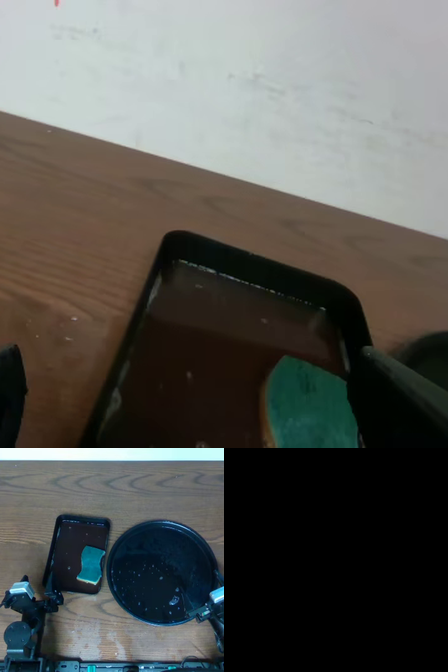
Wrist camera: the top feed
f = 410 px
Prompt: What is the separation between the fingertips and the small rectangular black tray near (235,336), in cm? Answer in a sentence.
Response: The Euclidean distance from the gripper fingertips to the small rectangular black tray near (235,336) is 24.2 cm.

